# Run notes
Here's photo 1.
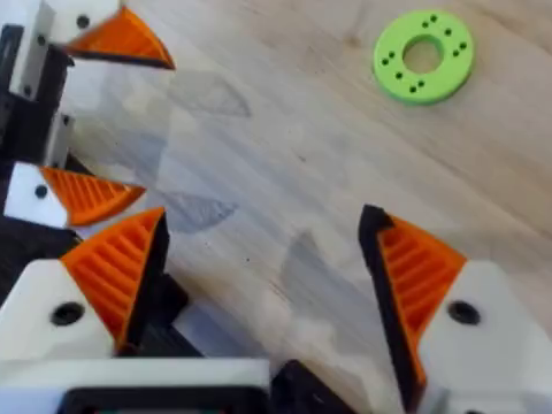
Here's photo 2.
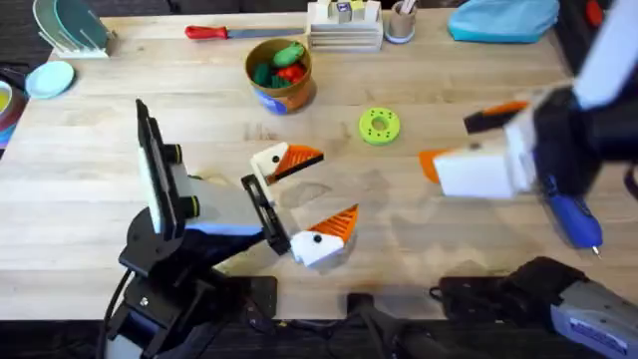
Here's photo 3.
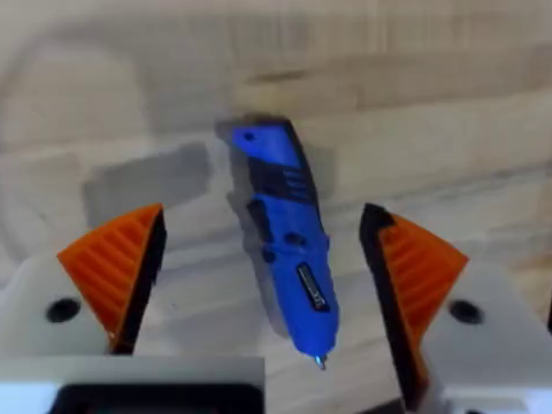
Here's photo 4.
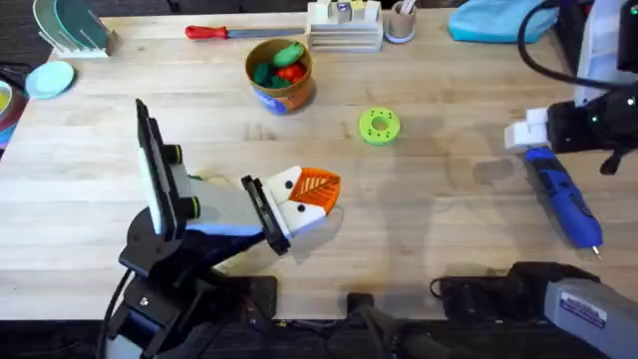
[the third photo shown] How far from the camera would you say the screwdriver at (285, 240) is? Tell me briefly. The range from the camera to the screwdriver at (285, 240) is 12.0 inches.
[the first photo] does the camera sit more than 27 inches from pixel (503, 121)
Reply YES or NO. NO.
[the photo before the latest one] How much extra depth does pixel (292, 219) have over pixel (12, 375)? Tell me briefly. The front-to-back separation from pixel (12, 375) back to pixel (292, 219) is 8.4 inches.
